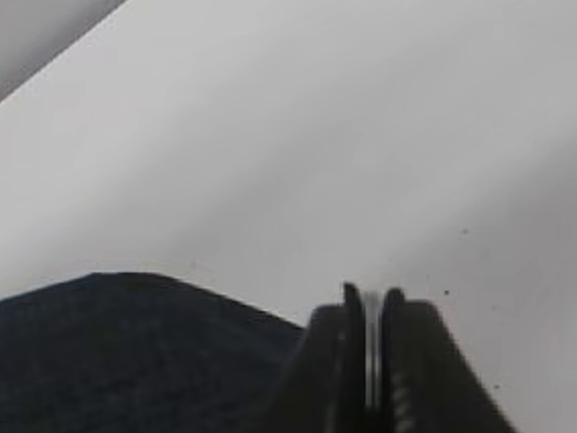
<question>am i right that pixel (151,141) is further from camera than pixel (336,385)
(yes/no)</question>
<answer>Yes</answer>
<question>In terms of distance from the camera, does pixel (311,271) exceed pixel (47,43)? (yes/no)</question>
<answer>No</answer>
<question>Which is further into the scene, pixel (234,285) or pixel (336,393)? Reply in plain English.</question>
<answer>Pixel (234,285) is deeper.</answer>
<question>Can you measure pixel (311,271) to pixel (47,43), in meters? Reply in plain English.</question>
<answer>0.398 m</answer>
